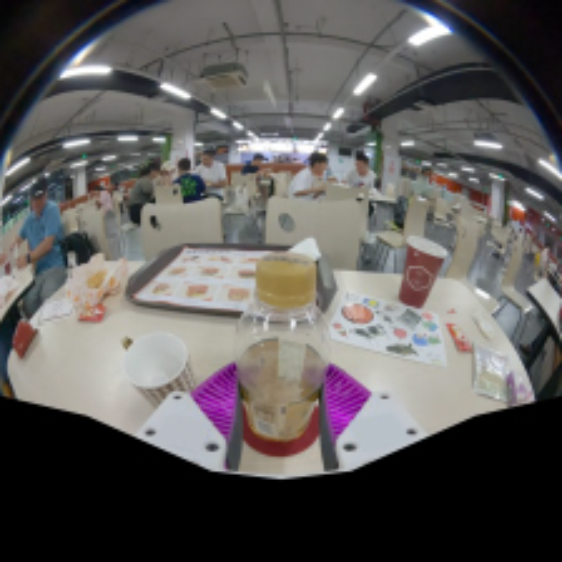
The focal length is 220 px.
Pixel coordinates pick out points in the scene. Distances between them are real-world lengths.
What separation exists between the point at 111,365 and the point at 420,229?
207.3 centimetres

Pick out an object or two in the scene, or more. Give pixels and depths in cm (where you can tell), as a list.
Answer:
- clear plastic bottle (282, 322)
- red cup (422, 272): 34.0 cm
- printed placemat (390, 322): 34.0 cm
- white table (76, 377)
- grey tray (206, 277): 44.3 cm
- white paper cup (156, 365): 22.1 cm

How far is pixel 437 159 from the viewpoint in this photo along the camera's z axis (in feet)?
16.530

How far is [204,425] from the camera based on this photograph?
0.226ft

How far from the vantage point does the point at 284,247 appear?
0.572 meters

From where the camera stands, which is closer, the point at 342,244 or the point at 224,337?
the point at 224,337

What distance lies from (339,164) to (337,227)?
25.403 ft

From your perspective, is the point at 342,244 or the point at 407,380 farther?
the point at 342,244

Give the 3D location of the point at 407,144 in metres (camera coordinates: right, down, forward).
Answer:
(4.141, -4.479, 5.259)

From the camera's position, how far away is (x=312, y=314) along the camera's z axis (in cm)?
10.1

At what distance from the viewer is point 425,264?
0.331m

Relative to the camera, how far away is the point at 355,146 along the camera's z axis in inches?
260.16

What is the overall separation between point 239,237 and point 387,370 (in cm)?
302.0

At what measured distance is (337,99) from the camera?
3994 millimetres

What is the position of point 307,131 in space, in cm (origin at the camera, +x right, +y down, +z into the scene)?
(89.5, -531.2, 652.0)

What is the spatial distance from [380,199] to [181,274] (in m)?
2.007

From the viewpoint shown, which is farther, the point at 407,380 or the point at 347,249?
the point at 347,249

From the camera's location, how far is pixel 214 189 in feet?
9.255
